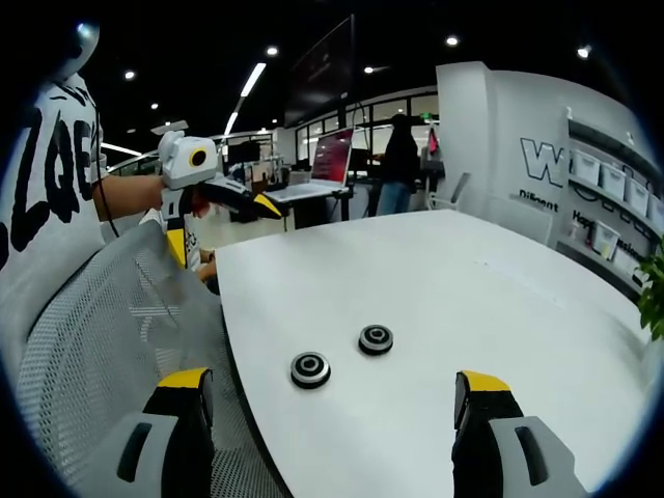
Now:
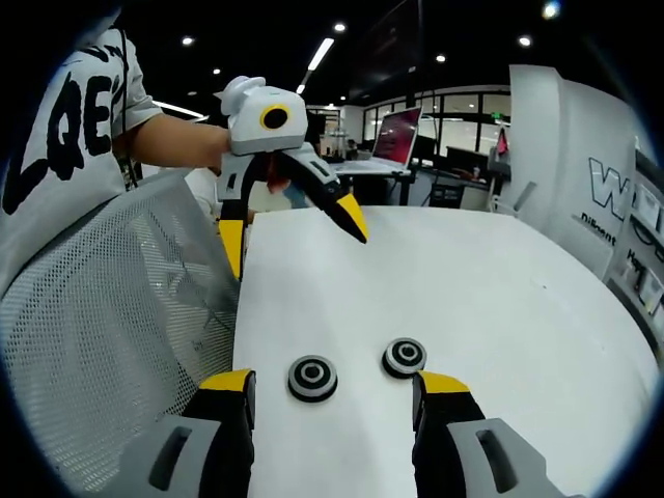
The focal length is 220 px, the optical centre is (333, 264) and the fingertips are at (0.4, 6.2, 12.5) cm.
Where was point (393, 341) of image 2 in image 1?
[364, 329]
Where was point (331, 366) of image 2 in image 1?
[323, 357]
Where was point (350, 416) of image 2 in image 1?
[346, 391]
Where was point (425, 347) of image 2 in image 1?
[390, 328]
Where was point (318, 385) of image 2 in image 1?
[315, 372]
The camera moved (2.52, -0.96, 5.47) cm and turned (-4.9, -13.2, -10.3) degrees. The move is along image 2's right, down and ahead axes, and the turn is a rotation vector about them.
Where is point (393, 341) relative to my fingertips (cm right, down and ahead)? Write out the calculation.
Same point in image 1: (364, 329)
Lens distortion: too large to triangulate
Estimated depth ≈ 20.7 cm
Right of the camera ≈ 6.0 cm
Down from the camera ≈ 7.9 cm
From the fingertips = (right, down, depth) - fingertips = (6.0, 7.9, 20.7) - (0.4, 6.2, 12.5) = (5.6, 1.7, 8.2) cm
Between the fingers? no
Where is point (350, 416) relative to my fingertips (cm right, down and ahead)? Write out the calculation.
Same point in image 1: (346, 391)
Lens distortion: too large to triangulate
Estimated depth ≈ 15.7 cm
Right of the camera ≈ 1.4 cm
Down from the camera ≈ 13.2 cm
From the fingertips = (right, down, depth) - fingertips = (1.4, 13.2, 15.7) - (0.4, 6.2, 12.5) = (1.0, 7.0, 3.2) cm
Between the fingers? no
